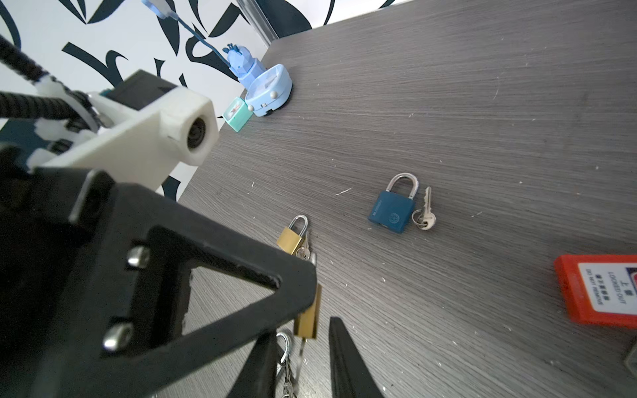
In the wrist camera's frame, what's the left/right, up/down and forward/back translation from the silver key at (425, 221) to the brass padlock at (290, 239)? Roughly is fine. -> Left 138 mm, down 29 mm, forward 78 mm
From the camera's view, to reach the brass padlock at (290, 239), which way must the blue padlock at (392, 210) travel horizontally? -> Left
